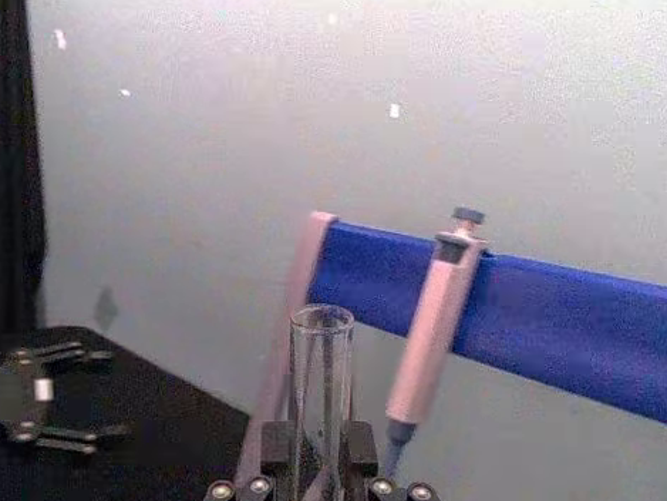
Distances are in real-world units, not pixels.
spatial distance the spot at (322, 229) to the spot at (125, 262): 484 mm
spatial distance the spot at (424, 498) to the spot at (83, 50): 871 mm
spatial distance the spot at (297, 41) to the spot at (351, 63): 74 mm
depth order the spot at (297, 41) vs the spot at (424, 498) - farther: the spot at (297, 41)
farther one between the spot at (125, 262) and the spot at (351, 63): the spot at (125, 262)
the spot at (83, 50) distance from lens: 818 mm
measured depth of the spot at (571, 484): 450 mm
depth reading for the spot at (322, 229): 436 mm
